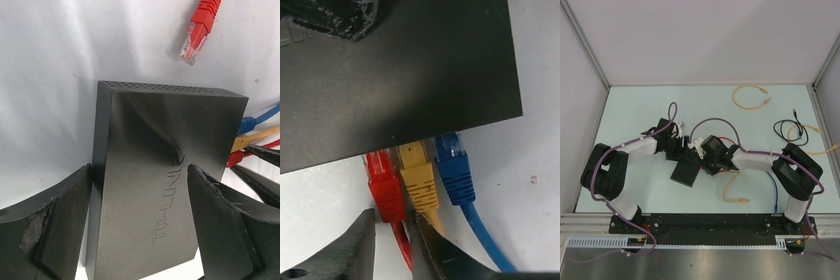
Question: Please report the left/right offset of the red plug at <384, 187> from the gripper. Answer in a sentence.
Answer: To line the gripper up with the red plug at <384, 187>, it needs to move 0.3 cm to the left.

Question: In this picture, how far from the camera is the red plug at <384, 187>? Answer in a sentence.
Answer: The distance between the lens and the red plug at <384, 187> is 13.1 cm.

